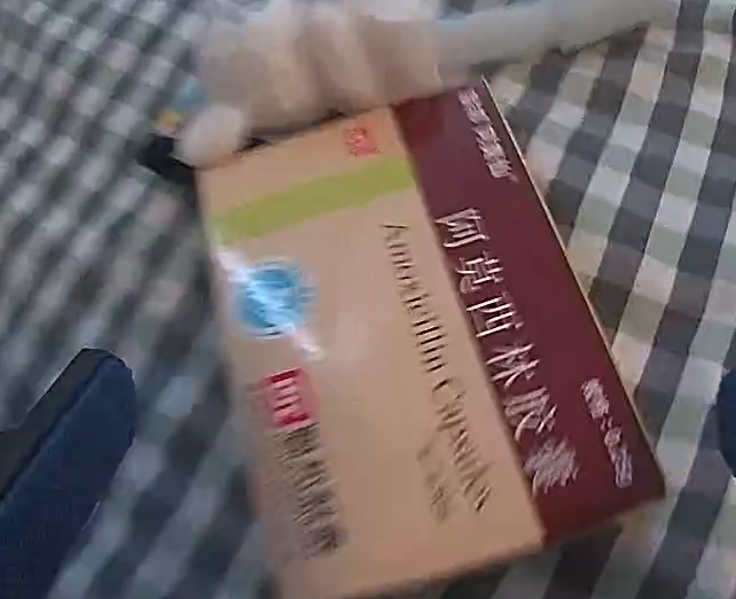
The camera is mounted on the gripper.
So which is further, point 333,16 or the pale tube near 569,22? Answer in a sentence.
It's the pale tube near 569,22.
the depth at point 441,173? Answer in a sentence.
I'd say 14.6 centimetres.
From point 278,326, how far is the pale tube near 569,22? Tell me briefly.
Best guess: 12.6 centimetres.
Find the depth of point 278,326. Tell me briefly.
14.0 centimetres.
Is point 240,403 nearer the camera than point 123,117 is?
yes
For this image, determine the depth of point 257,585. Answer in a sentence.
That's 15.6 centimetres.
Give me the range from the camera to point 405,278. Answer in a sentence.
Its depth is about 13.9 centimetres.
